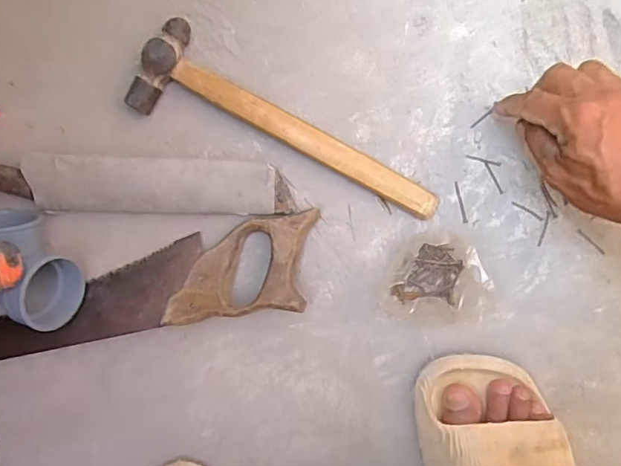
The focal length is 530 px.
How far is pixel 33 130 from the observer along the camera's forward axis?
500mm

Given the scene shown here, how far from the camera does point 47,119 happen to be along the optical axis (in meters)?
0.50

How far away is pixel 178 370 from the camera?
1.687 ft

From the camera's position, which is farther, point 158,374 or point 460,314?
point 158,374

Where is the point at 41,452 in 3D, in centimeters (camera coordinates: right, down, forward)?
(-26.5, 21.7, 52.3)

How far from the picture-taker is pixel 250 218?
0.48 meters

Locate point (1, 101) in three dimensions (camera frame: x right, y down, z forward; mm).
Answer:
(-285, -121, 503)

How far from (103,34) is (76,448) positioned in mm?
397

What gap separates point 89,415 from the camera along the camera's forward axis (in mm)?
521

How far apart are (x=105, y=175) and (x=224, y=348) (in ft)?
0.63

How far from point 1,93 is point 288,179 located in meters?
0.28

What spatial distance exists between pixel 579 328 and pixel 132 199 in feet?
1.41

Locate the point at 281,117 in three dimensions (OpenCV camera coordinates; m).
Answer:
(-0.025, -0.104, 0.483)

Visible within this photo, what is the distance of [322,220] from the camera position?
0.50m

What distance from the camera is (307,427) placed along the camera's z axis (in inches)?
20.03

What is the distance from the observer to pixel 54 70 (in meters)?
0.51

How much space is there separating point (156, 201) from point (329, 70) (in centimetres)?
19.7

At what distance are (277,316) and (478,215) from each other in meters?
0.21

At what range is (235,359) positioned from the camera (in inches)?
20.04

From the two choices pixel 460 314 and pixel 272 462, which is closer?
pixel 460 314
